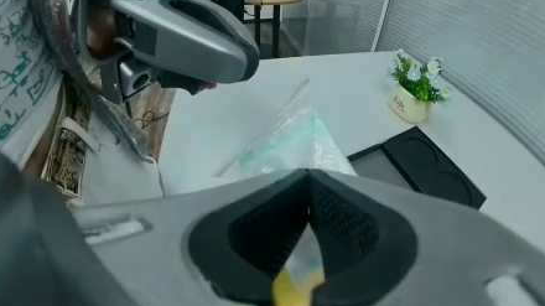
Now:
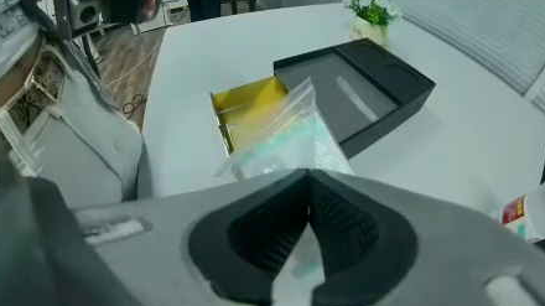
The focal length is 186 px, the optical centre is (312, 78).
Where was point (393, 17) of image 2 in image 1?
[444, 99]
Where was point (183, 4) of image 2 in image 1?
hidden
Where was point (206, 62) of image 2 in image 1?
[226, 129]
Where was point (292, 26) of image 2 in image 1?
[324, 83]
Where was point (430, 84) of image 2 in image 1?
[481, 193]
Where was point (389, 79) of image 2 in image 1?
[442, 192]
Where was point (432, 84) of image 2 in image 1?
[483, 193]
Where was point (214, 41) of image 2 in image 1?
[236, 97]
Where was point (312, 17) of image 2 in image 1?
[345, 70]
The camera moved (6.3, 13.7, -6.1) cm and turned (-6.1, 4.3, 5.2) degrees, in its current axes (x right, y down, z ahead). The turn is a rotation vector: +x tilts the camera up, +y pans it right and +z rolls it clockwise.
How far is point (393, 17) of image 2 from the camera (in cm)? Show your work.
Same point in image 1: (444, 99)
Lens distortion: too large to triangulate
Depth ≈ 48.5 cm
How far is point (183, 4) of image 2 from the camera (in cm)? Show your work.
Same point in image 1: hidden, so can't triangulate
Depth ≈ 257.8 cm
